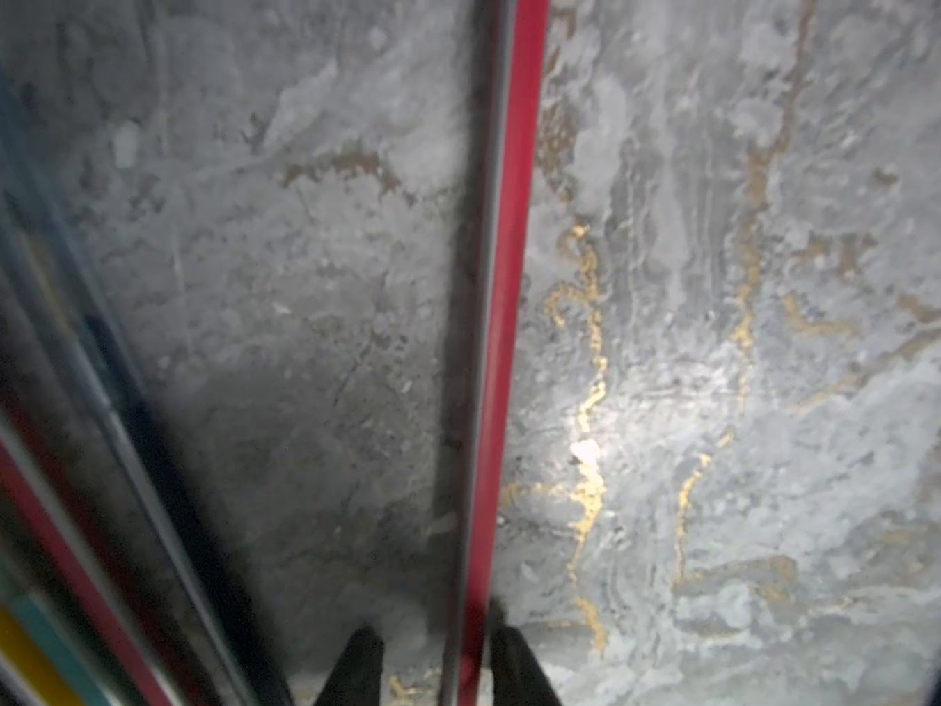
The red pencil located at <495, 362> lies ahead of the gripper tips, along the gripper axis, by 0.7 cm.
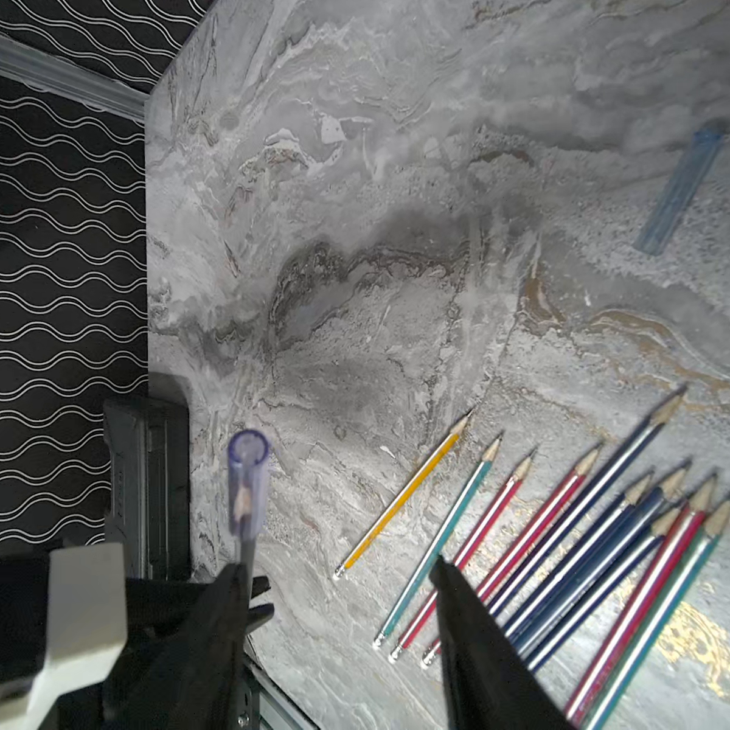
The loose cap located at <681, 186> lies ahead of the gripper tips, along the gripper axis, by 12.9 cm.
